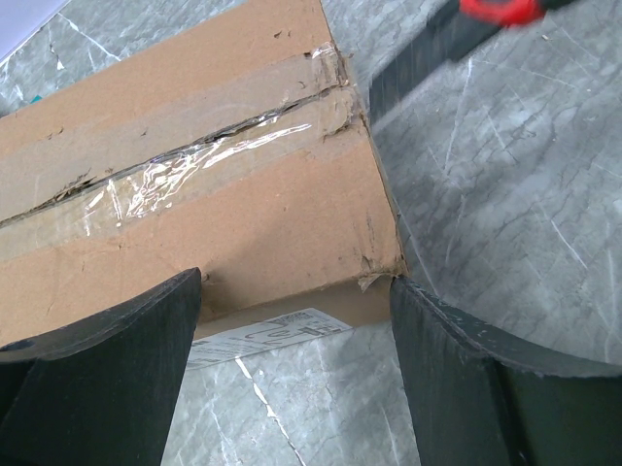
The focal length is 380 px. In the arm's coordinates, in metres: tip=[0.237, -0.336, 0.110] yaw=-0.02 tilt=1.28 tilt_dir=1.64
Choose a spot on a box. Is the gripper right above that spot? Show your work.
Box: pixel (215, 152)
Spot straight below the gripper: (294, 280)
Error right in the picture ≈ -0.035 m
Error up in the picture ≈ 0.058 m
Picture right, in the arm's axes = (cos(yaw), sin(yaw)) = (cos(-0.02), sin(-0.02)) = (1.000, -0.020)
Picture up, in the arm's axes = (-sin(yaw), cos(yaw)) = (0.020, 1.000)
Move = error right × picture right + error up × picture up = -0.035 × (1.000, -0.020) + 0.058 × (0.020, 1.000) = (-0.034, 0.059) m
Target = tip + move = (0.237, -0.336) + (-0.034, 0.059) = (0.203, -0.277) m
Length of the move = √((-0.034)² + 0.059²) = 0.068 m
Lined up (within 0.02 m)? 0.068 ≥ 0.02, so no
